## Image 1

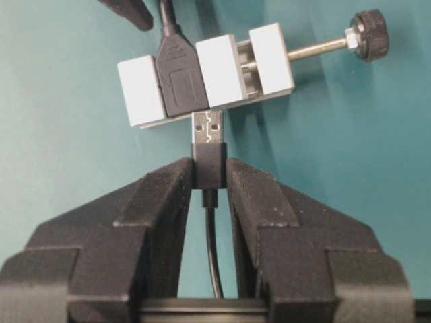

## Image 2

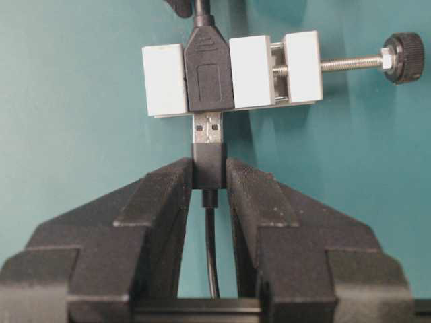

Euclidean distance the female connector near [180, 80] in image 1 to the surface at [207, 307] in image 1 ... 10.1 cm
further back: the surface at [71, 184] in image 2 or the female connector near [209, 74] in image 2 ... The surface at [71, 184] in image 2
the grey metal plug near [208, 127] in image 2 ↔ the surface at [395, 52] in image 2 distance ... 7.1 cm
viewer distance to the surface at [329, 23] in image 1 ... 16.7 cm
